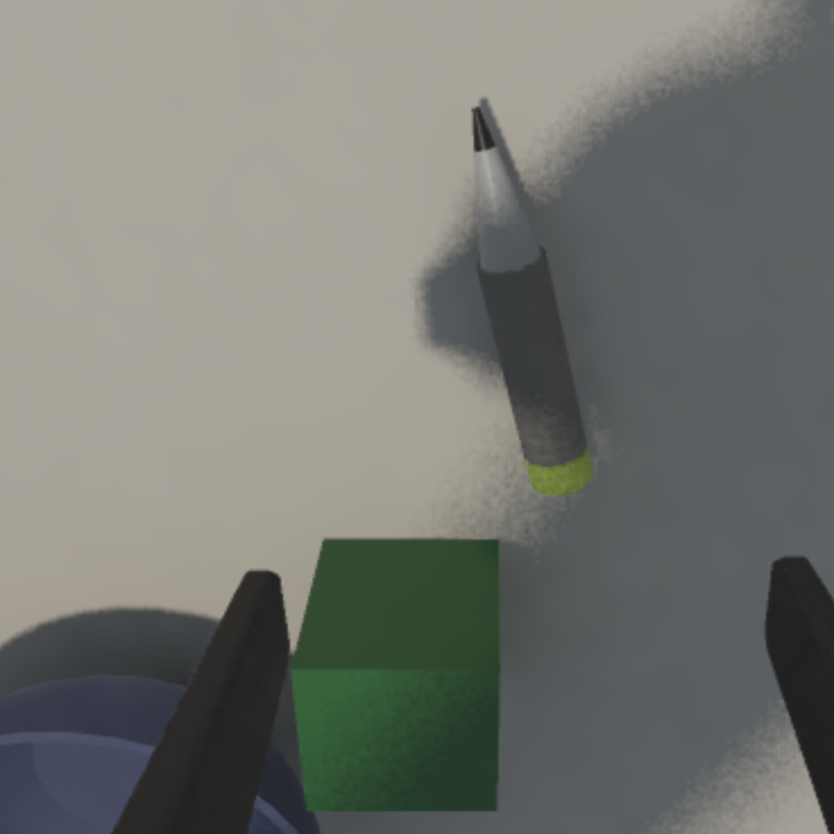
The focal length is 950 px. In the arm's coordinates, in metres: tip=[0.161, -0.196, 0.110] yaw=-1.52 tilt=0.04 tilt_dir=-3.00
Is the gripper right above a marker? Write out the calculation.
Marker: pixel (526, 329)
Where the gripper would land: (512, 338)
Gap right in the image ≈ 0.003 m
Gap up in the image ≈ 0.002 m
Image right, in the arm's axes = (cos(yaw), sin(yaw)) = (cos(-1.52), sin(-1.52)) = (0.051, -0.999)
Image up, in the arm's axes = (-sin(yaw), cos(yaw)) = (0.999, 0.051)
Move = gap right · image right + gap up · image up = 0.003 · (0.051, -0.999) + 0.002 · (0.999, 0.051) = (0.002, -0.003) m
Target = tip + move = (0.161, -0.196) + (0.002, -0.003) = (0.163, -0.199) m
Length of the move = √(0.002² + (-0.003)²) = 0.004 m
Lined up (within 0.02 m)? 0.004 < 0.02, so yes
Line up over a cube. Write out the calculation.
Cube: pixel (400, 676)
Where the gripper would land: (512, 338)
Gap right in the image ≈ -0.025 m
Gap up in the image ≈ -0.063 m
Image right, in the arm's axes = (cos(yaw), sin(yaw)) = (cos(-1.52), sin(-1.52)) = (0.051, -0.999)
Image up, in the arm's axes = (-sin(yaw), cos(yaw)) = (0.999, 0.051)
Move = gap right · image right + gap up · image up = -0.025 · (0.051, -0.999) + (-0.063) · (0.999, 0.051) = (-0.064, 0.022) m
Target = tip + move = (0.161, -0.196) + (-0.064, 0.022) = (0.097, -0.174) m
Length of the move = √((-0.064)² + 0.022²) = 0.068 m
Lined up already (within 0.02 m)? 0.068 ≥ 0.02, so no
